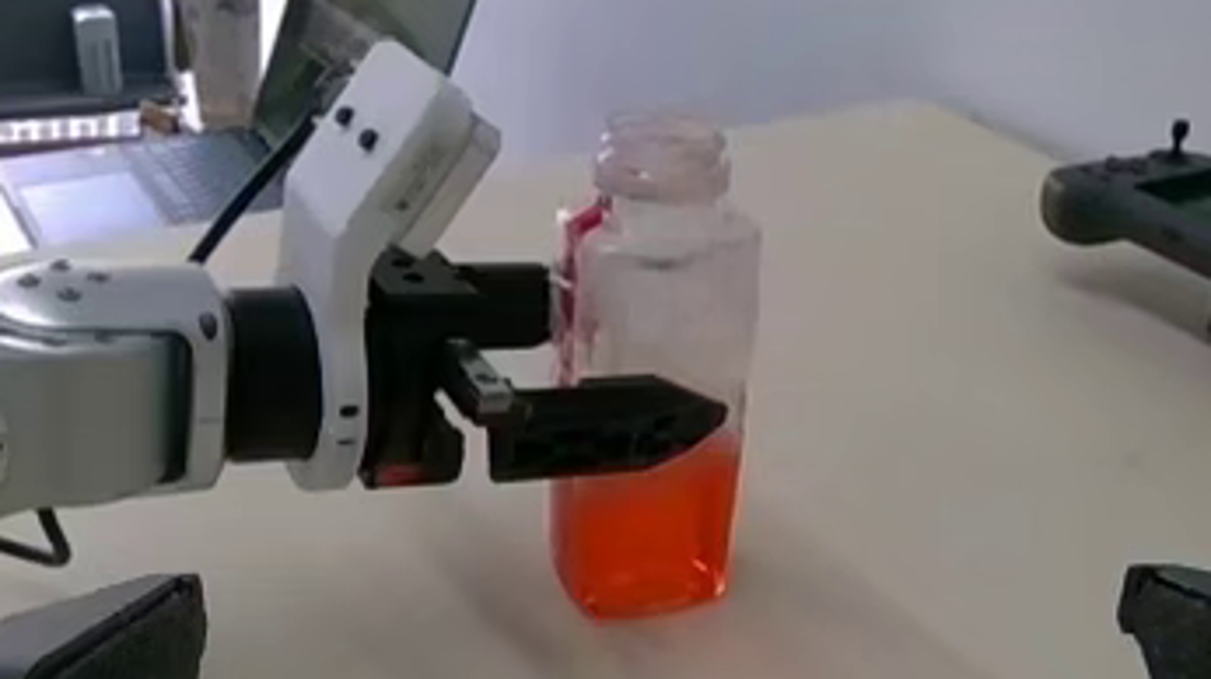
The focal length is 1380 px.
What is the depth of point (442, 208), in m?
0.348
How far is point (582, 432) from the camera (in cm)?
36.9
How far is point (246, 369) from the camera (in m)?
0.347
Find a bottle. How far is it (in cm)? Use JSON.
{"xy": [659, 274], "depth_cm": 37.4}
